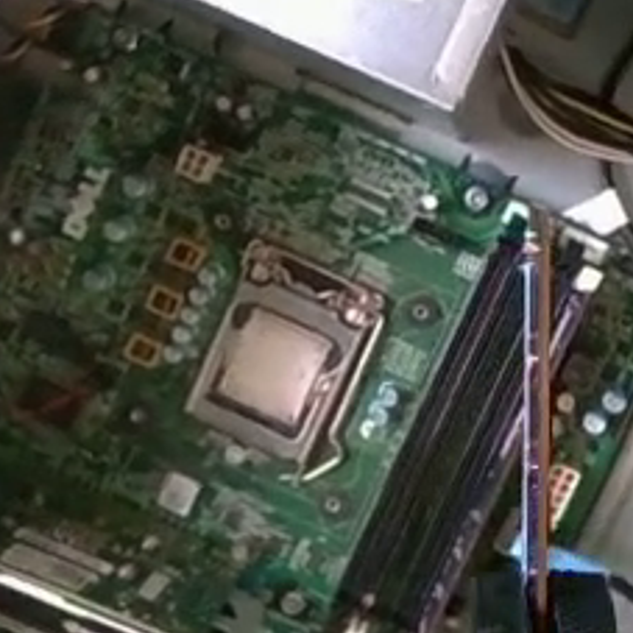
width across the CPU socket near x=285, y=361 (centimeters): 5
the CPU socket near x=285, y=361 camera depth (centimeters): 38
